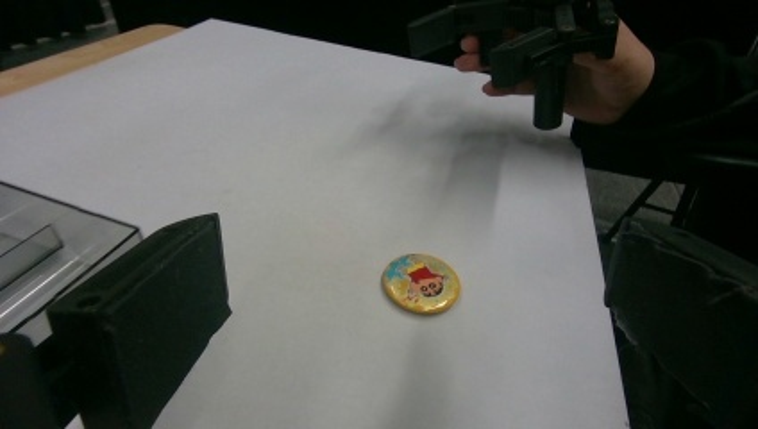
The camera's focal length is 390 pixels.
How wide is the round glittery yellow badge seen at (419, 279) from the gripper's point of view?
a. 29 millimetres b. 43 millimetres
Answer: b
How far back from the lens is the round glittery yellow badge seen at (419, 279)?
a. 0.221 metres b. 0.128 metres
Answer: a
